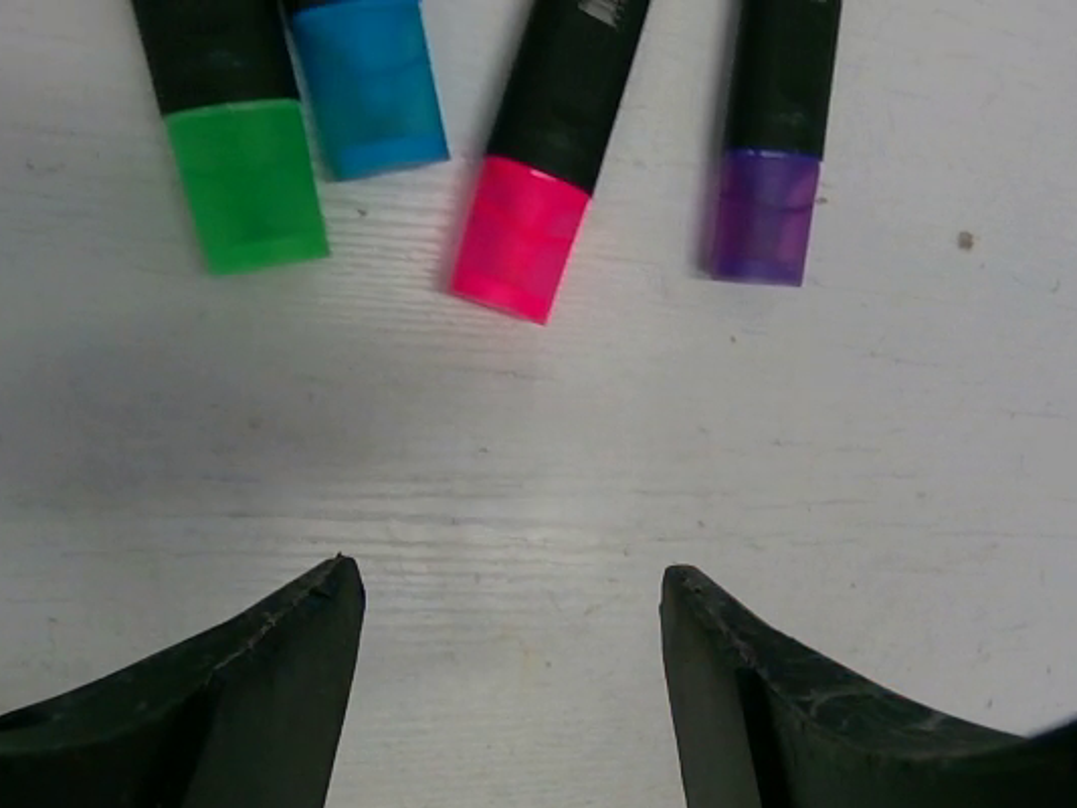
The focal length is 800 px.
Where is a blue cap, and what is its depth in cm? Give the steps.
Pixel: (370, 91)
Edges: (308, 94), (434, 72)
Size in pixels = √((434 - 308)² + (94 - 72)²) = 128 px
Real size ≈ 2.6 cm
Distance = focal length · real size / size in pixels = 800 · 2.6 / 128 = 16.2 cm
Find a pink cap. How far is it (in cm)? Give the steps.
Pixel: (520, 239)
Edges: (491, 307), (537, 171)
Size in pixels = √((537 - 491)² + (307 - 171)²) = 144 px
Real size ≈ 3.2 cm
Distance = focal length · real size / size in pixels = 800 · 3.2 / 144 = 17.8 cm
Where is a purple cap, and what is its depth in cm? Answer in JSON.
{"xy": [764, 213], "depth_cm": 19.8}
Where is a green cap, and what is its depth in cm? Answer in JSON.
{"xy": [249, 186], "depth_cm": 15.9}
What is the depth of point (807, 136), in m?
0.194
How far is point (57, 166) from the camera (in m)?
0.161
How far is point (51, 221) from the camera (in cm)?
16.3
